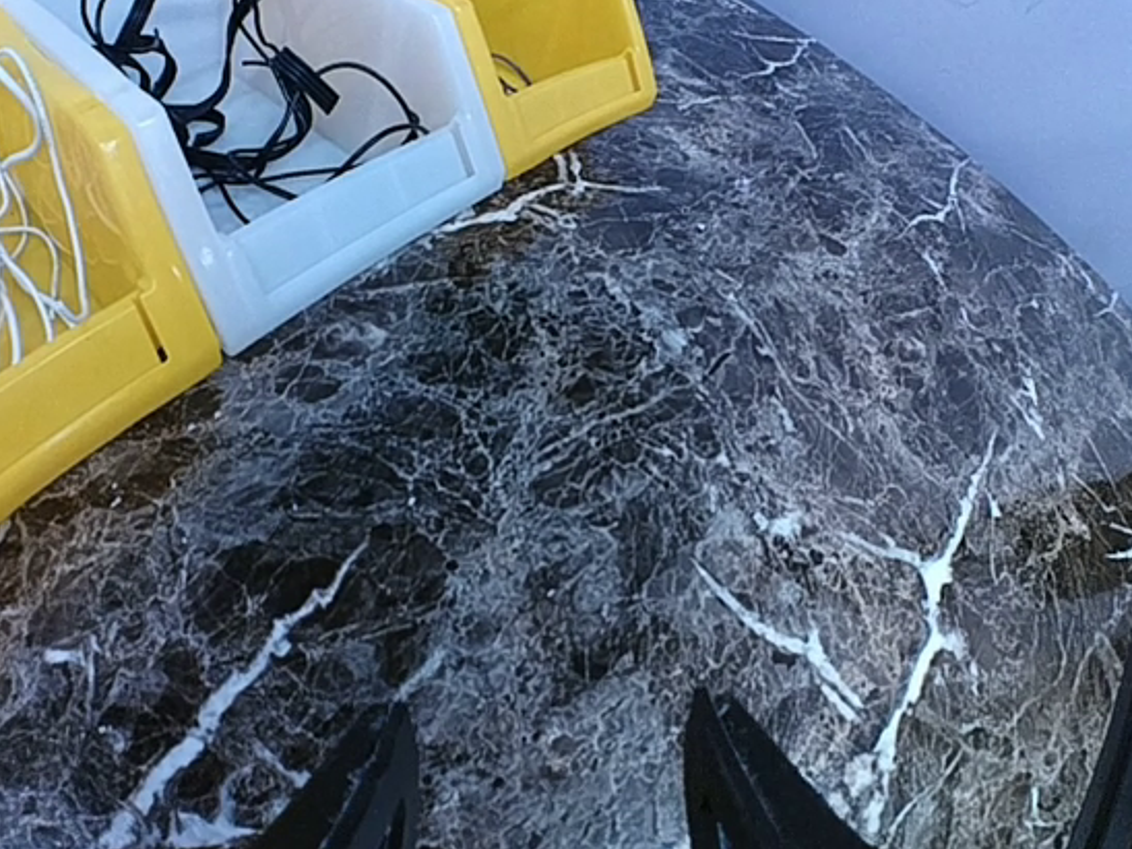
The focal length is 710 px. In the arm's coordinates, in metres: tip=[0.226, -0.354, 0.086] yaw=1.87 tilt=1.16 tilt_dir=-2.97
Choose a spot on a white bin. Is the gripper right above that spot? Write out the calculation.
White bin: pixel (261, 271)
Spot straight below the gripper: (466, 788)
Offset right in the image ≈ -0.070 m
Offset up in the image ≈ 0.117 m
Image right, in the arm's axes = (cos(yaw), sin(yaw)) = (cos(1.87), sin(1.87)) = (-0.295, 0.956)
Image up, in the arm's axes = (-sin(yaw), cos(yaw)) = (-0.956, -0.295)
Move = offset right × image right + offset up × image up = -0.070 × (-0.295, 0.956) + 0.117 × (-0.956, -0.295) = (-0.091, -0.101) m
New position = tip + move = (0.226, -0.354) + (-0.091, -0.101) = (0.135, -0.455) m
Length of the move = √((-0.091)² + (-0.101)²) = 0.136 m
Lined up (within 0.02 m)? 0.136 ≥ 0.02, so no
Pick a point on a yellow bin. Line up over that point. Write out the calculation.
Yellow bin: pixel (9, 436)
Spot straight below the gripper: (466, 788)
Offset right in the image ≈ -0.118 m
Offset up in the image ≈ 0.054 m
Image right, in the arm's axes = (cos(yaw), sin(yaw)) = (cos(1.87), sin(1.87)) = (-0.295, 0.956)
Image up, in the arm's axes = (-sin(yaw), cos(yaw)) = (-0.956, -0.295)
Move = offset right × image right + offset up × image up = -0.118 × (-0.295, 0.956) + 0.054 × (-0.956, -0.295) = (-0.017, -0.129) m
New position = tip + move = (0.226, -0.354) + (-0.017, -0.129) = (0.209, -0.483) m
Length of the move = √((-0.017)² + (-0.129)²) = 0.130 m
Lined up to begin with (within 0.02 m)? 0.130 ≥ 0.02, so no
